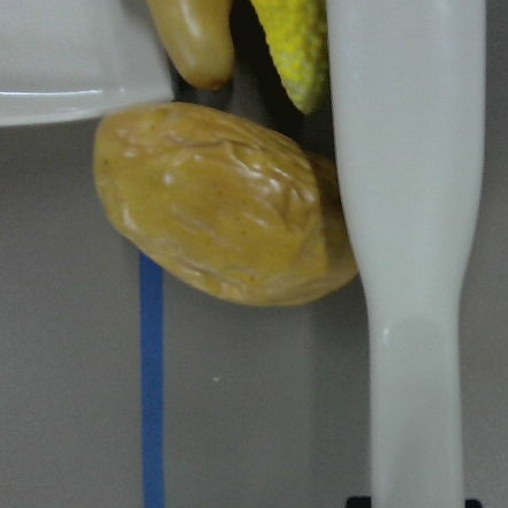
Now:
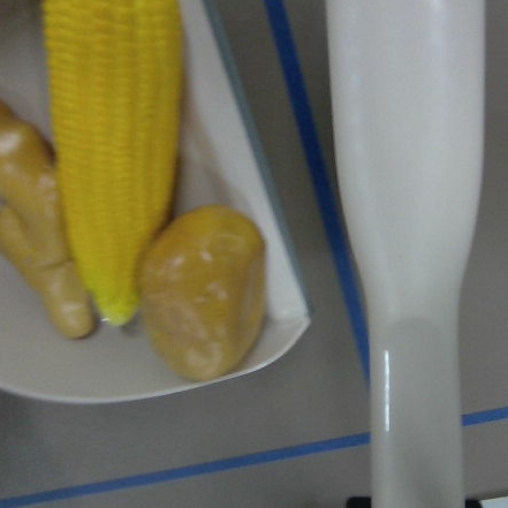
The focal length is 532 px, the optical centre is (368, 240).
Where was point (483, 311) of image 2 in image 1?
[306, 442]
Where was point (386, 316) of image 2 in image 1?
moved
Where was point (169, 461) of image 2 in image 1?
out of view
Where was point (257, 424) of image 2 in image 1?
out of view
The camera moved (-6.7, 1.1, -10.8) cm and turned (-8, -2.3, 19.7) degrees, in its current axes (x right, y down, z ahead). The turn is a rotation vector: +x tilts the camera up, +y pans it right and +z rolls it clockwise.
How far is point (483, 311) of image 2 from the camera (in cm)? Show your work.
Match in image 1: (306, 442)
Lens distortion: small
Corrected for the turn = (306, 442) rotated by (8, 2.3, -19.7) degrees = (386, 367)
Shift in x = 386 - 483 = -97 px
Pixels from centre = 386 - 368 = 18 px
Depth = (focal length * move right - pixels from centre * move ahead) / shift = (532 * (-6.7) - 18 * (-10.8)) / (-97) = (-3564.4 - (-194.4)) / (-97) = -3370 / (-97) = 34.7 cm
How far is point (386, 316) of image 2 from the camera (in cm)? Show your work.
Match in image 1: it moved, so can't triangulate
Estimated depth ~ 12.9 cm
